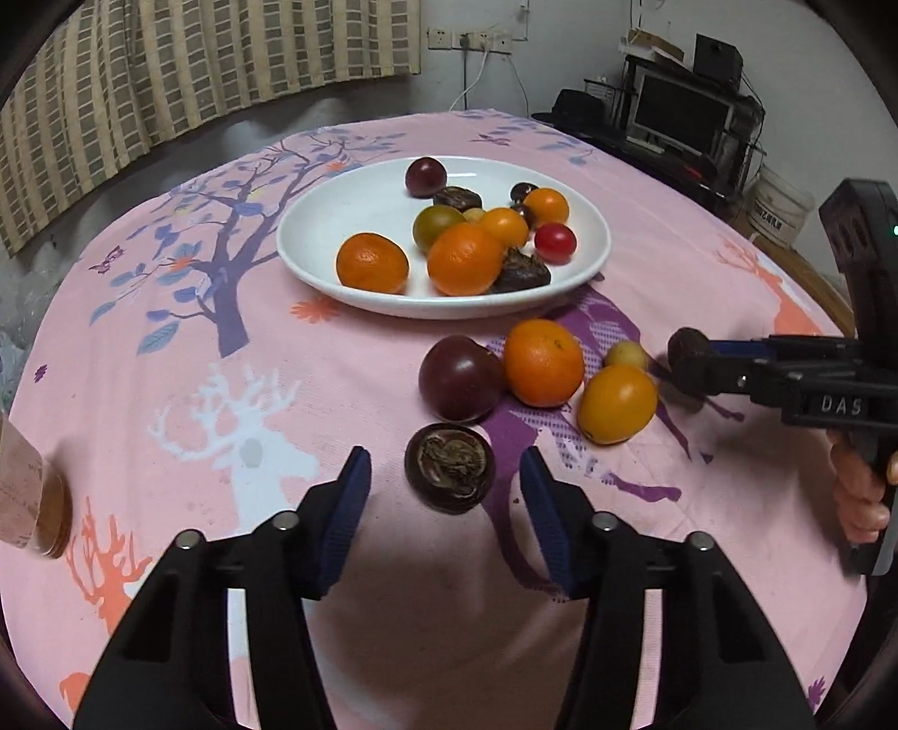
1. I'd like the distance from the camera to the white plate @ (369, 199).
0.299 m
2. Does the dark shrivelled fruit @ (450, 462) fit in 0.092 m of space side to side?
yep
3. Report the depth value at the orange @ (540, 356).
0.150 m
